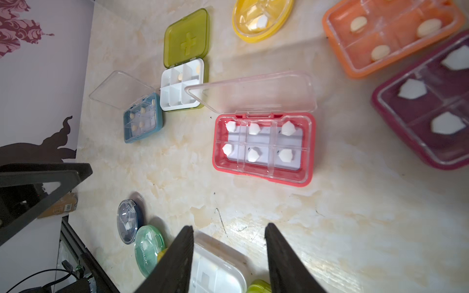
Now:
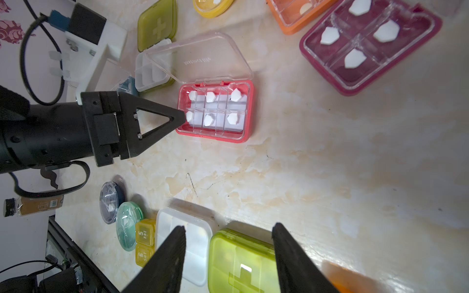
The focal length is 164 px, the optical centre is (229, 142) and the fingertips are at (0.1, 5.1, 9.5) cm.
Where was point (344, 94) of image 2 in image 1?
[429, 164]
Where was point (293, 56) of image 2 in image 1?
[357, 103]
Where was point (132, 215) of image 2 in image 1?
[152, 240]
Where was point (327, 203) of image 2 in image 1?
[394, 283]
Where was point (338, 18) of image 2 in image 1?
[426, 70]
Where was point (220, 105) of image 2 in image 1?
[267, 139]
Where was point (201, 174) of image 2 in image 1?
[232, 213]
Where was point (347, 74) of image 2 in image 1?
[434, 140]
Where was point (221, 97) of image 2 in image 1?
[268, 129]
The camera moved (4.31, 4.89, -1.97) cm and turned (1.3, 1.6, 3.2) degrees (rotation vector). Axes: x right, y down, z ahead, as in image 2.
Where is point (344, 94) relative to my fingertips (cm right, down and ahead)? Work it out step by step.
In image 1: (429, 164)
Lens distortion: small
Without the rotation = (429, 164) rotated by (-1.3, -1.6, -3.2) degrees = (419, 156)
Shift in x = 419 − 344 = 75 px
Pixels from centre = 419 − 229 = 190 px
Depth = (focal length × move right − pixels from centre × move ahead) ÷ shift = (164 × 4.31 − 190 × (-1.97)) ÷ 75 = (706.84 − (-374.3)) ÷ 75 = 1081.14 ÷ 75 = 14.4 cm
Right of the camera ≈ 10.1 cm
Down from the camera ≈ -4.0 cm
From the fingertips = (right, down, depth) − fingertips = (10.1, -4.0, 14.4) − (0.1, 5.1, 9.5) = (10.0, -9.1, 4.9) cm
Between the fingers? no
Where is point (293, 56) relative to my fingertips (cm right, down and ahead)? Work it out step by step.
In image 1: (357, 103)
Lens distortion: small
Without the rotation = (357, 103) rotated by (-1.3, -1.6, -3.2) degrees = (347, 101)
Shift in x = 347 − 293 = 54 px
Pixels from centre = 347 − 229 = 118 px
Depth = (focal length × move right − pixels from centre × move ahead) ÷ shift = (164 × 4.31 − 118 × (-1.97)) ÷ 54 = (706.84 − (-232.46)) ÷ 54 = 939.3 ÷ 54 = 17.4 cm
Right of the camera ≈ 6.8 cm
Down from the camera ≈ -8.6 cm
From the fingertips = (right, down, depth) − fingertips = (6.8, -8.6, 17.4) − (0.1, 5.1, 9.5) = (6.7, -13.7, 7.9) cm
Between the fingers? no
